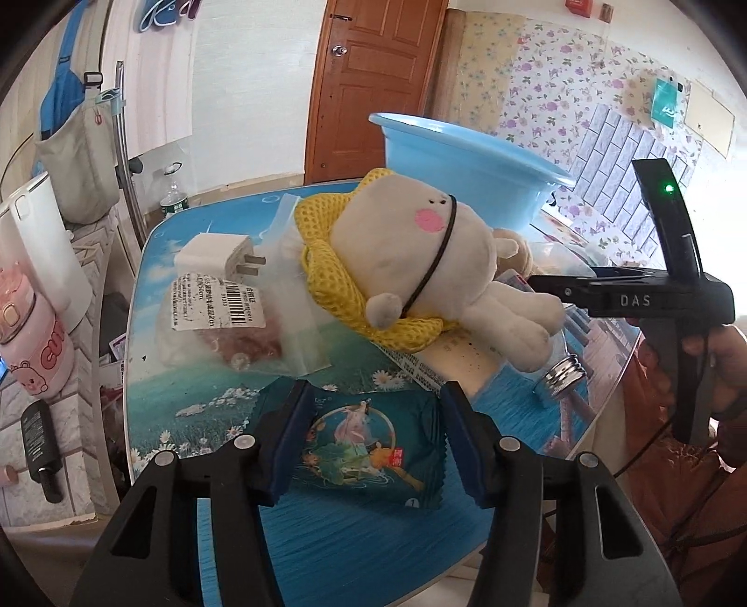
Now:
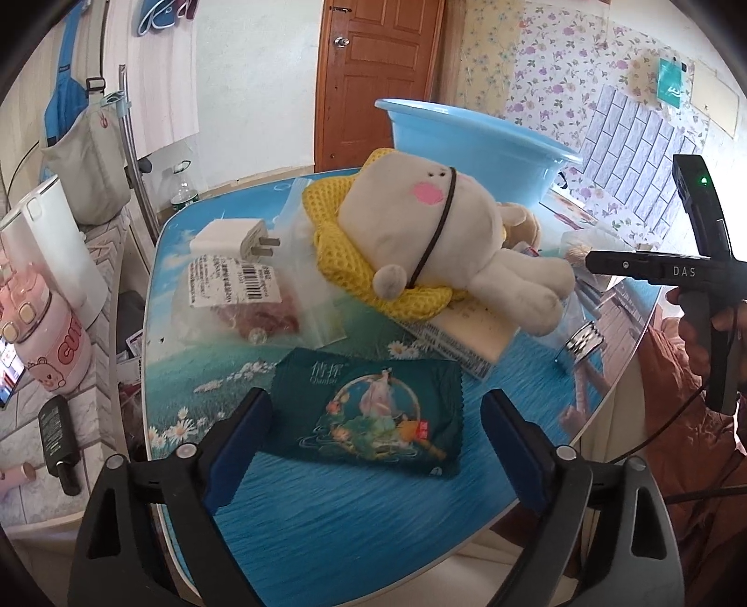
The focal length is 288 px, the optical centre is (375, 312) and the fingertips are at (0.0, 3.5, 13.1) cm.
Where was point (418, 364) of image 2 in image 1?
[404, 397]
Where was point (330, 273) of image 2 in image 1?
[321, 297]
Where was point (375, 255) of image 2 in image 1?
[369, 281]
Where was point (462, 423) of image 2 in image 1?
[445, 454]
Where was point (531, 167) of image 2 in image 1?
[523, 191]
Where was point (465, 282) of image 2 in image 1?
[457, 314]
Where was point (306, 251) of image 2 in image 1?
[293, 272]
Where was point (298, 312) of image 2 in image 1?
[282, 337]
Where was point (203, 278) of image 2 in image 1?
[186, 299]
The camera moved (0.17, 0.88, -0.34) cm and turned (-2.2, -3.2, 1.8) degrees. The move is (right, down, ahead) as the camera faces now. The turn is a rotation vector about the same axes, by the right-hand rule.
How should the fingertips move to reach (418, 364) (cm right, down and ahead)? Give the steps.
Same point in image 1: (404, 397)
Lens distortion: too large to triangulate
Depth by eye ≈ 12.5 cm
Right of the camera = (x - centre x) * depth / focal length = (418 - 375) * 12.5 / 288 = 1.9 cm
Down from the camera = (y - centre y) * depth / focal length = (364 - 312) * 12.5 / 288 = 2.3 cm
Offset = (right, down, depth) - fingertips = (1.9, 2.3, 12.5) - (0.0, 3.5, 13.1) = (1.9, -1.2, -0.6) cm
Is that point where the fingertips would close? maybe
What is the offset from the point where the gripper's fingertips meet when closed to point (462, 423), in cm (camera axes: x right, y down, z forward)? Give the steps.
Same point in image 1: (445, 454)
Lens distortion: too large to triangulate
Depth by eye ≈ 11.1 cm
Right of the camera ≈ 3.7 cm
Down from the camera ≈ 4.7 cm
Offset = (right, down, depth) - fingertips = (3.7, 4.7, 11.1) - (0.0, 3.5, 13.1) = (3.7, 1.2, -2.0) cm
Is that point where the fingertips would close? maybe
